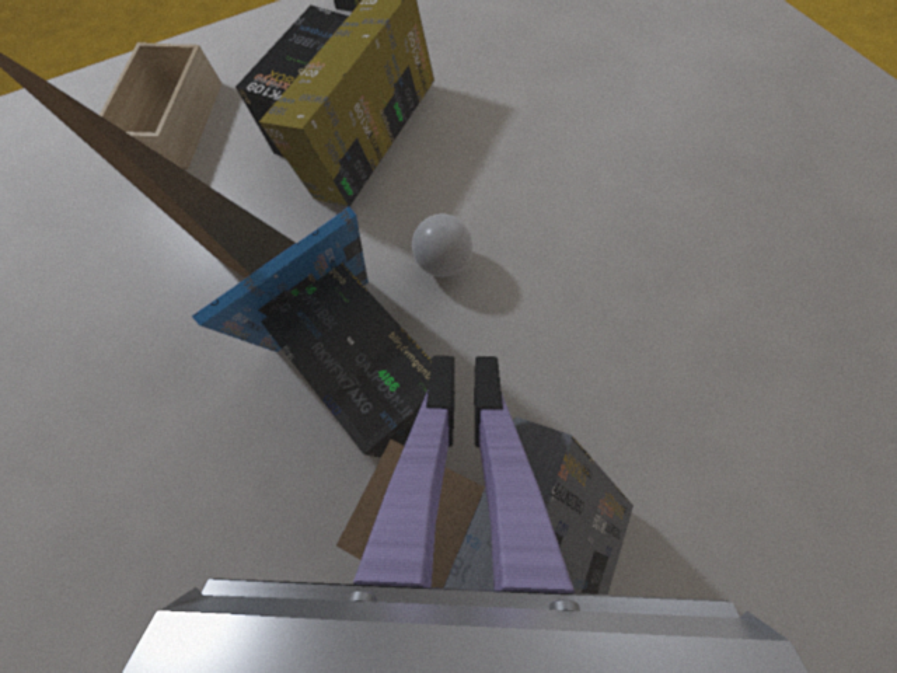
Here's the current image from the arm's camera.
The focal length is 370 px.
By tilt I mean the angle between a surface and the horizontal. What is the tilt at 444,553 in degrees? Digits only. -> 0
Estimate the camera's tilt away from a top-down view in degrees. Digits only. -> 20
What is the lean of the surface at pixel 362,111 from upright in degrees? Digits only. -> 11
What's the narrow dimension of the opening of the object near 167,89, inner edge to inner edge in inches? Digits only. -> 2.0
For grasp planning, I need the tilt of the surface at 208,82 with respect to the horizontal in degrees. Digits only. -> 90
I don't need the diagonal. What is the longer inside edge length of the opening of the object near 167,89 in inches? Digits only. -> 4.1
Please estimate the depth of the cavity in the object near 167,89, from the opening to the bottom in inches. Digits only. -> 1.3
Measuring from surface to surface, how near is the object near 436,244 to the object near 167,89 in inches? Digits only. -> 8.9
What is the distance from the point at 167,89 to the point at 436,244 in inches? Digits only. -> 13.4
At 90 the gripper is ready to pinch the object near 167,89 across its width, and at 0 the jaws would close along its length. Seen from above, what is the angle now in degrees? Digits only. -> 87
